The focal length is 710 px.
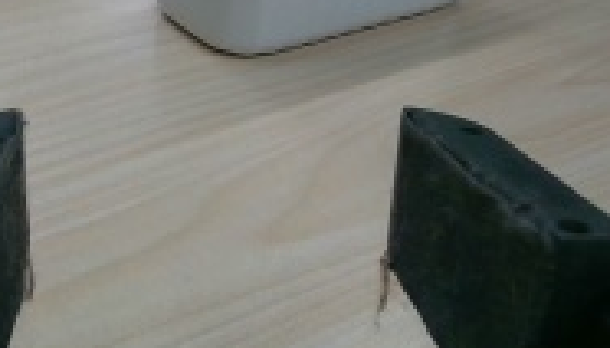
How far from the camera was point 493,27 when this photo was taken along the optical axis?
1.114ft

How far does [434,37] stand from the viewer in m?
0.322

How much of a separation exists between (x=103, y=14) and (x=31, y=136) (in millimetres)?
94

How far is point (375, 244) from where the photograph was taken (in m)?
0.206

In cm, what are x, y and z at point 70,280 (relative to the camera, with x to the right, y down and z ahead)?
(-5.8, 2.7, 17.3)

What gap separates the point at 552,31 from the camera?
34.6 centimetres

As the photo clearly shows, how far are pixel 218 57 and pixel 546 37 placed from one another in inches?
5.97

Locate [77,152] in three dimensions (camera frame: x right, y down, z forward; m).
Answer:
(-0.071, -0.006, 0.214)

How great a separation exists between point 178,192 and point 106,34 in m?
0.104

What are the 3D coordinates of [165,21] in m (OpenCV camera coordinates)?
(-0.059, -0.065, 0.296)

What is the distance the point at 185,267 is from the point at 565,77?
19.2 cm

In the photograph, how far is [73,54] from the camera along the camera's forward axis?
262mm

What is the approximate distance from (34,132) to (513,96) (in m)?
0.178

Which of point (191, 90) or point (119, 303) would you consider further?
point (191, 90)

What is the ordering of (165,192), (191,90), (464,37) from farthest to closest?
(464,37), (191,90), (165,192)

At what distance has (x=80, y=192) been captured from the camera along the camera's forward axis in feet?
0.653

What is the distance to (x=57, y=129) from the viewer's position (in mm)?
221

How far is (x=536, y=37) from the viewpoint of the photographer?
337 mm

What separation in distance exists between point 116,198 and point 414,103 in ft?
0.402

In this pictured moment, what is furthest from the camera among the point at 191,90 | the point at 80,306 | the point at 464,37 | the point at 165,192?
the point at 464,37

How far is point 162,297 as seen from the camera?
0.573ft

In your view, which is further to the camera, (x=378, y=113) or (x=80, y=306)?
(x=378, y=113)
